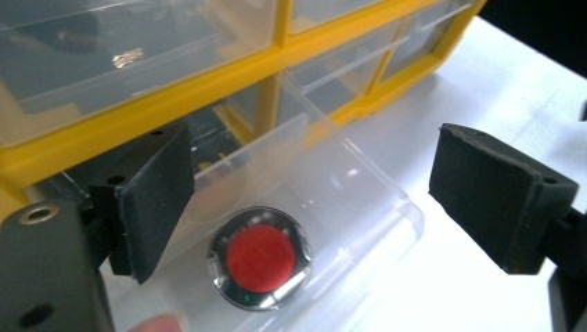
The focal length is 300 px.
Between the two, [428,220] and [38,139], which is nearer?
[38,139]

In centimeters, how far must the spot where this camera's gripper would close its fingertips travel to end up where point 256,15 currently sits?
6.6

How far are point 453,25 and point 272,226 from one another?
0.28 meters

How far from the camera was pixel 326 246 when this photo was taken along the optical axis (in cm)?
22.0

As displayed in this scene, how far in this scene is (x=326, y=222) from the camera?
0.755ft

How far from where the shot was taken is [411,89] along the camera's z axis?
0.34 m

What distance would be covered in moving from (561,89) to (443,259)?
327mm

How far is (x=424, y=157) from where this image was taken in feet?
0.93

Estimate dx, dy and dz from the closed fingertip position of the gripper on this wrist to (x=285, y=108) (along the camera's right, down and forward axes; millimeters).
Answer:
(-9, -29, 66)

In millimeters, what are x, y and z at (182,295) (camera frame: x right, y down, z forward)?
(-70, 81, 188)

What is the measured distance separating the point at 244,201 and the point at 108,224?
0.14 metres

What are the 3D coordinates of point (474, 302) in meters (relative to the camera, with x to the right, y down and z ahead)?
(0.130, 0.098, 0.215)

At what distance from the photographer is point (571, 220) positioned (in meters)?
0.07

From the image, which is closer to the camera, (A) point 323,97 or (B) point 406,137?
(A) point 323,97

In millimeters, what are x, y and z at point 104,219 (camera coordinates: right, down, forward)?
(-43, 12, 68)

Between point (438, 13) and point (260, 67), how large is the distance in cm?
18.1

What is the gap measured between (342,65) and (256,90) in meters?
0.06

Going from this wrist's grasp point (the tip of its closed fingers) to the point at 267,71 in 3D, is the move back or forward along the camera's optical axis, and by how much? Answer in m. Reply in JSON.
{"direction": "forward", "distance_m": 0.040}

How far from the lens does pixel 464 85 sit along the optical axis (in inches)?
14.15

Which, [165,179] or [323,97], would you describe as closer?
[165,179]

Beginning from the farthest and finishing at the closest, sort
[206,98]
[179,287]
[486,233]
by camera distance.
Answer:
1. [179,287]
2. [206,98]
3. [486,233]

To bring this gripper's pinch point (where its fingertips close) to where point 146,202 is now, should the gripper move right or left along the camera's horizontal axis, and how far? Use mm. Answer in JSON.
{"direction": "left", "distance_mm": 41}

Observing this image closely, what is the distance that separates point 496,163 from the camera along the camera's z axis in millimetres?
76

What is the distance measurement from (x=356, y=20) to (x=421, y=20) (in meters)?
0.08

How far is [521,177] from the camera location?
0.07 meters

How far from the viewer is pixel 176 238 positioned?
0.18 metres

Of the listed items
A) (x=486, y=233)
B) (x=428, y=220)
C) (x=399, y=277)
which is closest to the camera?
(x=486, y=233)
